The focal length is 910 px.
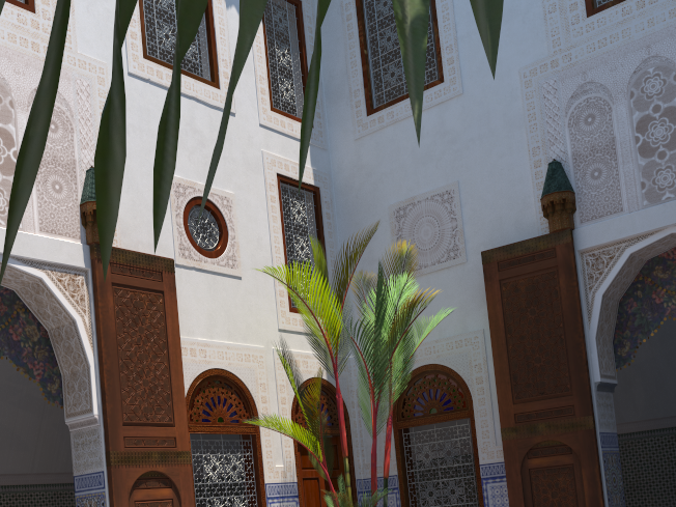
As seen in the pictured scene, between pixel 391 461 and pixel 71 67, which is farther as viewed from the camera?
pixel 391 461

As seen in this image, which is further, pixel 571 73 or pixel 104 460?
pixel 571 73

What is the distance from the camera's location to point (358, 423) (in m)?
6.47

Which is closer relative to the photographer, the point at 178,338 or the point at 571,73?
the point at 178,338

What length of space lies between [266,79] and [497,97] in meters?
1.58

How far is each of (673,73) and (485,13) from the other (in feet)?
14.7

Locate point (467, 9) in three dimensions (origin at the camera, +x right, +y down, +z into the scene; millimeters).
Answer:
(834, -1552, 6508)

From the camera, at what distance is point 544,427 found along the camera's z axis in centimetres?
549

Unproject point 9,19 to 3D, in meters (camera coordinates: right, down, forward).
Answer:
(-1.72, -1.20, 5.01)

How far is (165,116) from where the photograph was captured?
117 cm

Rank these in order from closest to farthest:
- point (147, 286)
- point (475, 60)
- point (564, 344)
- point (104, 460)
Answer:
point (104, 460), point (147, 286), point (564, 344), point (475, 60)

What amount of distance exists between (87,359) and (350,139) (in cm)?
293

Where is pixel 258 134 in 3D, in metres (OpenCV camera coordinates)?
(-0.54, -0.78, 6.43)

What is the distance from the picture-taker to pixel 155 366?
504 centimetres

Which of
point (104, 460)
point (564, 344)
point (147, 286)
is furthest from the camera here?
point (564, 344)

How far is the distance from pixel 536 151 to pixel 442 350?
1367 mm

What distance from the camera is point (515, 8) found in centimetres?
628

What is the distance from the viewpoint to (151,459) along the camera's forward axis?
4.83m

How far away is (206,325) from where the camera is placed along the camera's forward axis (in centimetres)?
555

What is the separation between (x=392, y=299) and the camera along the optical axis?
5.60 meters

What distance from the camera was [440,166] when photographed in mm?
6424

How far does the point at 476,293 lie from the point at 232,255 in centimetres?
160

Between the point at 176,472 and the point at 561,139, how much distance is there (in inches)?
121
